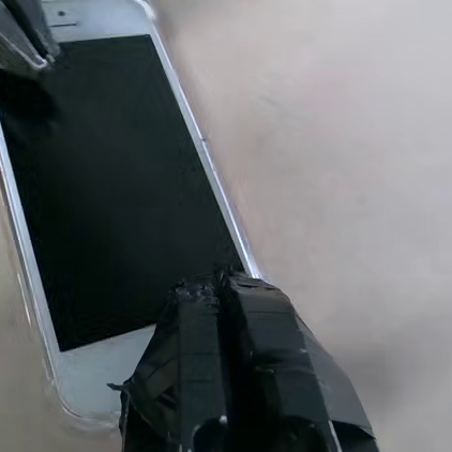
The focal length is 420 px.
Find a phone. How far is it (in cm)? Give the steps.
Pixel: (113, 202)
Endpoints: (11, 239), (211, 162)
Size in pixels = sqrt((211 - 11)^2 + (239 - 162)^2) = 214 px
Physical size ≈ 5.7 cm
Distance = focal length * physical size / size in pixels = 420 * 5.7 / 214 = 11.2 cm
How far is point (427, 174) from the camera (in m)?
0.13
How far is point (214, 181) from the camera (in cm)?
11.6
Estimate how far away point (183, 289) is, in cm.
8.5
